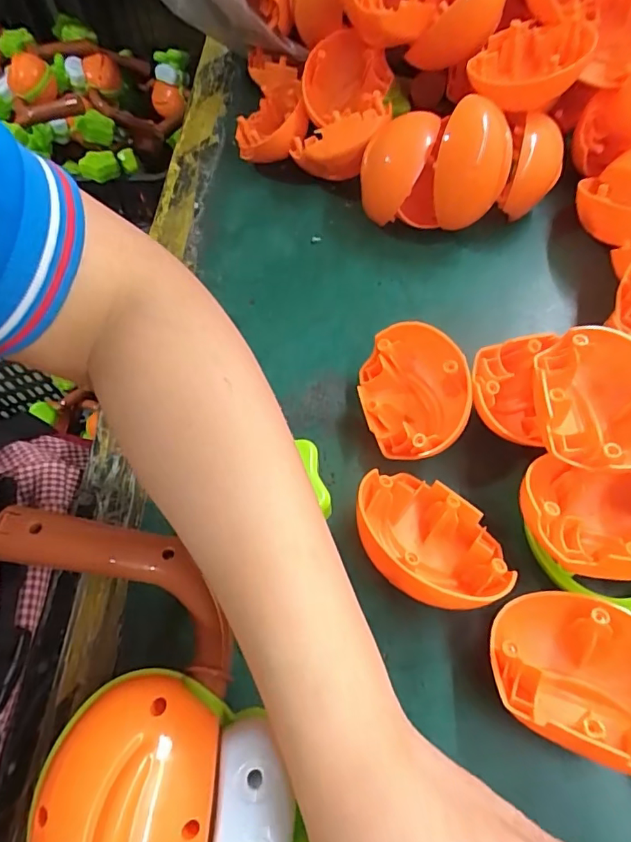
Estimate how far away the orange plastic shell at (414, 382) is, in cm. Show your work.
Edge pixels: (414, 321), (414, 460)
Actual span ≈ 9.2 cm
Span in pixels = 460 − 321 = 139 px
Focal length ≈ 500 px
Distance from the camera = focal length × actual span ÷ span in pixels = 500 × 9.2 ÷ 139 = 33.1 cm
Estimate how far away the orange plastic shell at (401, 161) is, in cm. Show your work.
Edge pixels: (428, 112), (373, 222)
Actual span ≈ 10.7 cm
Span in pixels = √((428 − 373)² + (222 − 112)²) = 123 px
Distance from the camera = focal length × actual span ÷ span in pixels = 500 × 10.7 ÷ 123 = 43.5 cm
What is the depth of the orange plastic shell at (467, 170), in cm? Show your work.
Edge pixels: (488, 100), (451, 231)
Actual span ≈ 11.4 cm
Span in pixels = √((488 − 451)² + (231 − 100)²) = 136 px
Distance from the camera = focal length × actual span ÷ span in pixels = 500 × 11.4 ÷ 136 = 41.9 cm
